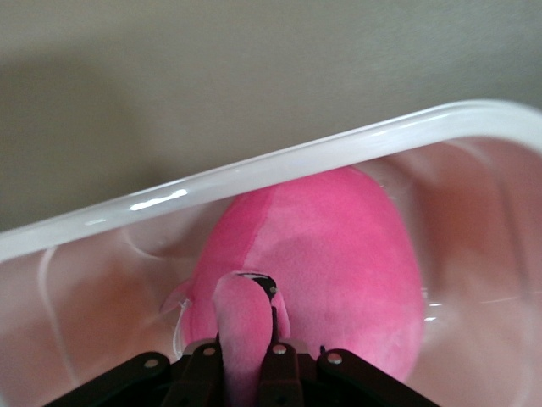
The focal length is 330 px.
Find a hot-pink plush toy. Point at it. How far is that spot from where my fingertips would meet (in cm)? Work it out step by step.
Where the fingertips would meet: at (251, 324), depth: about 16.4 cm
Hot-pink plush toy: at (340, 271), depth: about 17.5 cm
Ahead = object depth - fingertip depth = 17.5 - 16.4 = 1.1 cm
Right of the fingertips: about 4.6 cm
Down from the fingertips: about -2.4 cm
Total distance = sqrt(ahead^2 + right^2 + down^2) = sqrt(1.1^2 + 4.6^2 + (-2.4)^2) = 5.3 cm
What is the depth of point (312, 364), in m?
0.117
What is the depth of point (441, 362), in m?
0.266
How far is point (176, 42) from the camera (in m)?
0.257
